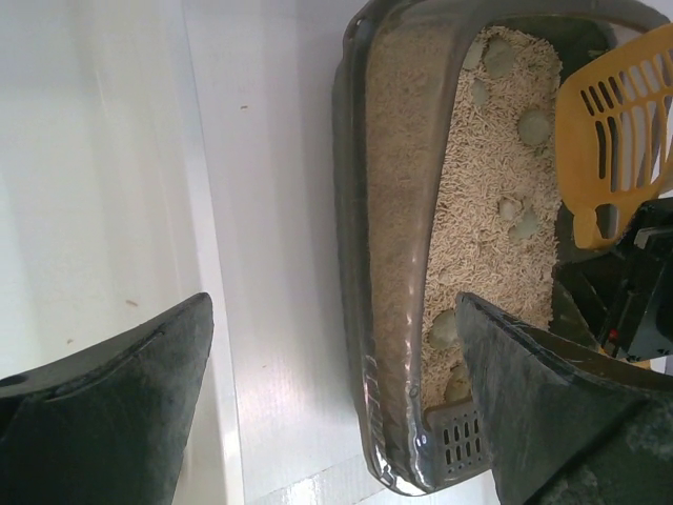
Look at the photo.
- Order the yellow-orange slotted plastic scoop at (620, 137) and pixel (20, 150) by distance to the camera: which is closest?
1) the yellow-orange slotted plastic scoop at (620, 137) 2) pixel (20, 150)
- 2
